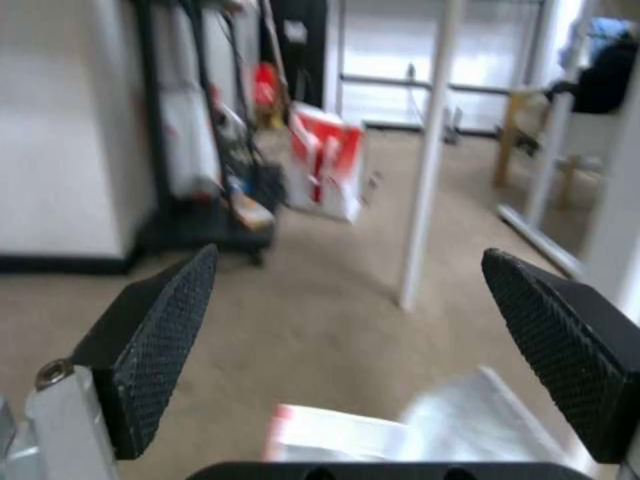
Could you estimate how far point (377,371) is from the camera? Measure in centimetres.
Seen from the camera, point (377,371) lies at a depth of 70.2 cm.
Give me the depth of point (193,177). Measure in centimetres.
Point (193,177) sits 105.6 cm from the camera.
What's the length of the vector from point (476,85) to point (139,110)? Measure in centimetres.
From point (476,85) to point (139,110) it is 274.7 cm.
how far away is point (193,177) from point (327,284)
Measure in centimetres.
From point (327,284) to point (193,177) it is 51.4 cm.
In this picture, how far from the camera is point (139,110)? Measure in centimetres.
From the lens, point (139,110) is about 97.5 cm away.
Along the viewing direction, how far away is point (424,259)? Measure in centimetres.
Measured from the camera, point (424,259) is 111.2 cm away.
